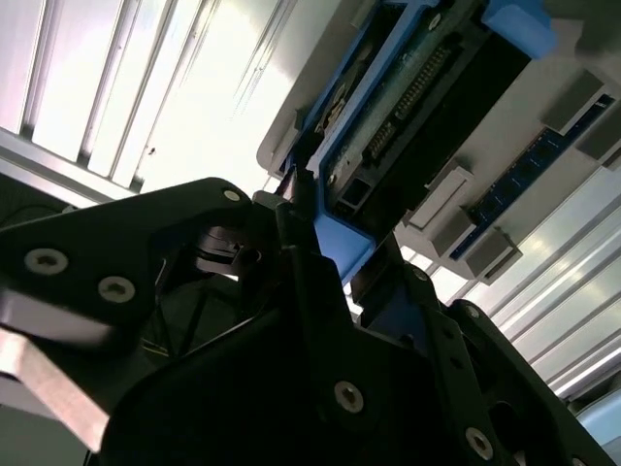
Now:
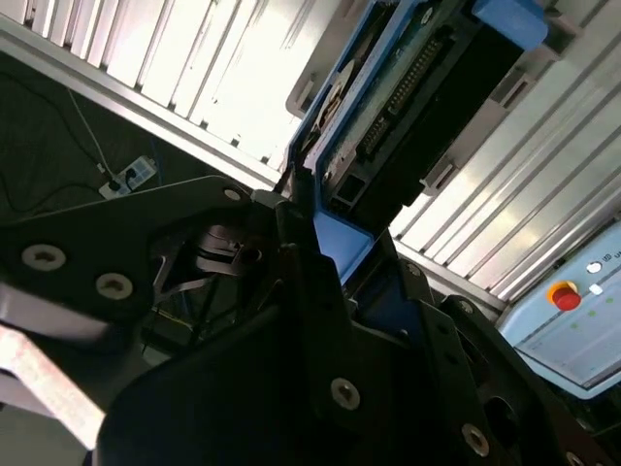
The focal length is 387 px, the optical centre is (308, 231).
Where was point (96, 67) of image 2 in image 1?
out of view
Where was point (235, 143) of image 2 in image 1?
hidden
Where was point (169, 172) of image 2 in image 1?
hidden
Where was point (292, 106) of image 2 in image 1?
[269, 161]
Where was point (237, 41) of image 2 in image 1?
[175, 61]
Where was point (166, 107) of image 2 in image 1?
[75, 162]
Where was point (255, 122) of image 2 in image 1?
hidden
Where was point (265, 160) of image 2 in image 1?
hidden
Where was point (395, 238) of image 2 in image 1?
hidden
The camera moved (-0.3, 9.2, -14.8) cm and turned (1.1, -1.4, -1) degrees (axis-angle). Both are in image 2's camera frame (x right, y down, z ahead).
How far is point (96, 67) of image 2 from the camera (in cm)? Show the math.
Same point in image 1: out of view, so can't triangulate
Estimated depth ~ 41.2 cm
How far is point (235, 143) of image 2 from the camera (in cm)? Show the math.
Same point in image 1: hidden, so can't triangulate
Estimated depth ~ 45.4 cm
